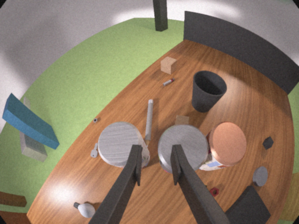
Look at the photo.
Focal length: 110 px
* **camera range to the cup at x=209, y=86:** 28.2 cm
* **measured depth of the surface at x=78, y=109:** 132.1 cm
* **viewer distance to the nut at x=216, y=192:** 17.4 cm
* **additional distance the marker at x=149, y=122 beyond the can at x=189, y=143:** 13.2 cm
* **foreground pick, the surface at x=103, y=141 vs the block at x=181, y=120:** The surface at x=103, y=141
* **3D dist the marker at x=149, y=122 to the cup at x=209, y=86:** 19.4 cm
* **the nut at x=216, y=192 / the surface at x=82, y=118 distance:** 145.5 cm
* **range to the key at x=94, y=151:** 25.7 cm
